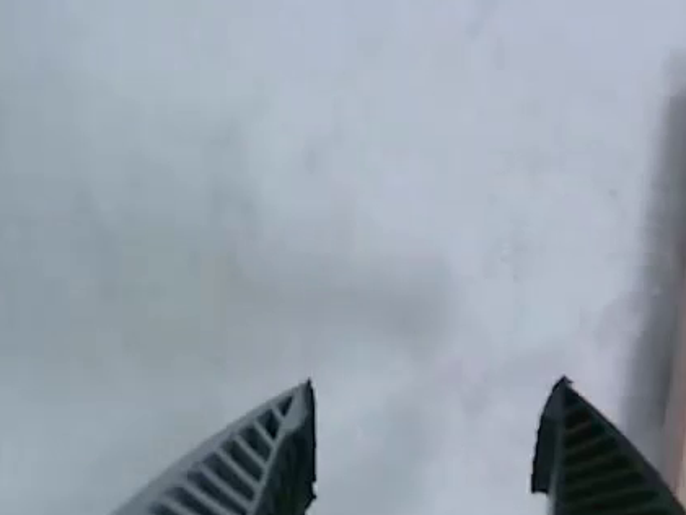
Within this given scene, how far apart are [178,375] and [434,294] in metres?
0.054

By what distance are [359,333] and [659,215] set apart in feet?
0.205

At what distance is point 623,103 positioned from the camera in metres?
0.141

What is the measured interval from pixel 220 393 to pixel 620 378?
0.079 metres

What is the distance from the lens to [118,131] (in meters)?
0.145

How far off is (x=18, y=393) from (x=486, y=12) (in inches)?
4.67

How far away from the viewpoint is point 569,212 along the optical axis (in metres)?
0.143

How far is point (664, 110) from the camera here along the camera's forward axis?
0.462 ft

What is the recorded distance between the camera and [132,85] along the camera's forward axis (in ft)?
0.475

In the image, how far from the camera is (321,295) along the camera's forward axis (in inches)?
5.73

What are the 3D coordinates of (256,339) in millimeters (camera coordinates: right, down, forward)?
(-17, 16, 147)

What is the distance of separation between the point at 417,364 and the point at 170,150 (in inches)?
2.53

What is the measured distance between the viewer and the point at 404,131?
143 mm

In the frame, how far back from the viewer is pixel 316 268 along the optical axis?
0.145m

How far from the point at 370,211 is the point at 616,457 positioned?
65mm

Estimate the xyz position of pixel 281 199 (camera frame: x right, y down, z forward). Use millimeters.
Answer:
(-12, -11, 145)

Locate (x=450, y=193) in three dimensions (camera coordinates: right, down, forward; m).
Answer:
(0.021, -0.013, 0.143)

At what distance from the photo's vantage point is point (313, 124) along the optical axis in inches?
5.66
